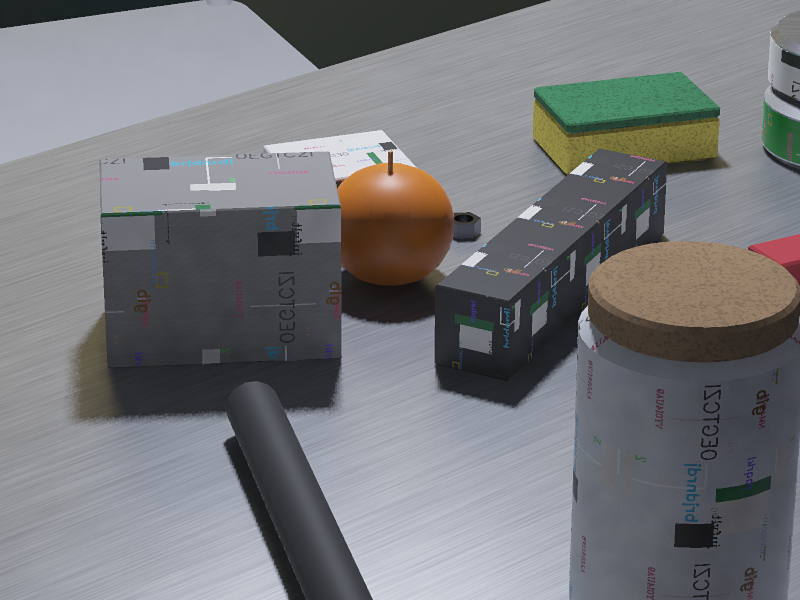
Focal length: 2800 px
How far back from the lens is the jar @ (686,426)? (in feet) ~3.5 ft
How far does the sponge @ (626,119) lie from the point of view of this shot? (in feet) ~5.1 ft
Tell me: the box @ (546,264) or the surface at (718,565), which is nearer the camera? the surface at (718,565)
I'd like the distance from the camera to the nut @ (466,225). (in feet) ~4.9 ft
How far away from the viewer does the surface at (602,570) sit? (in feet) ~3.7 ft
